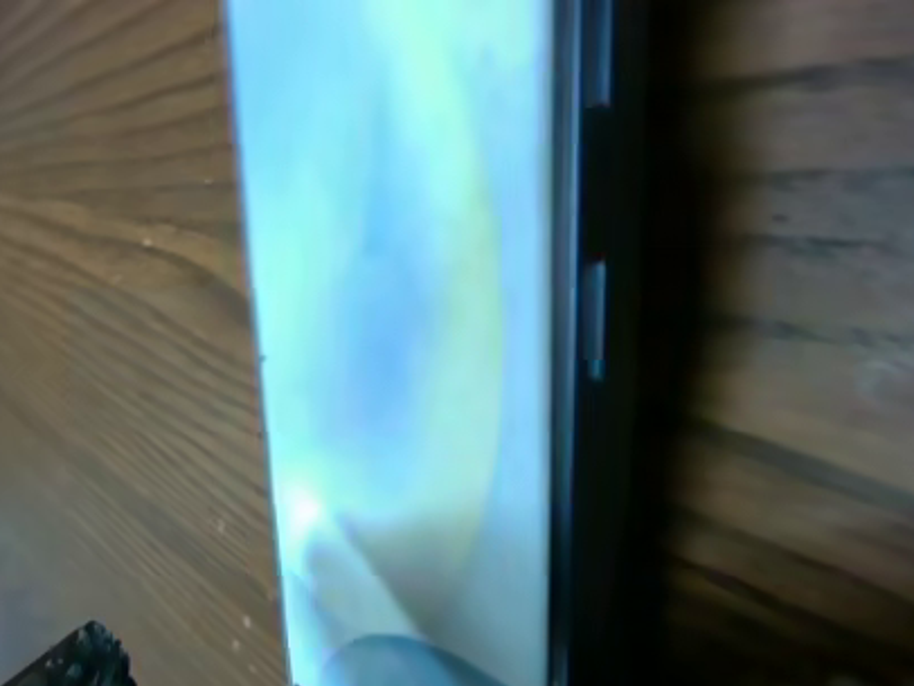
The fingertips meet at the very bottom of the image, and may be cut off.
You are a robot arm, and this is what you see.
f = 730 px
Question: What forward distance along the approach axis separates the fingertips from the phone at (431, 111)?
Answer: 1.4 cm

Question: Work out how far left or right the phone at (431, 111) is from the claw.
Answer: 0.9 cm to the right

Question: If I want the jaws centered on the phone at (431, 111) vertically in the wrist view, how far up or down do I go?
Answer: 6.7 cm up

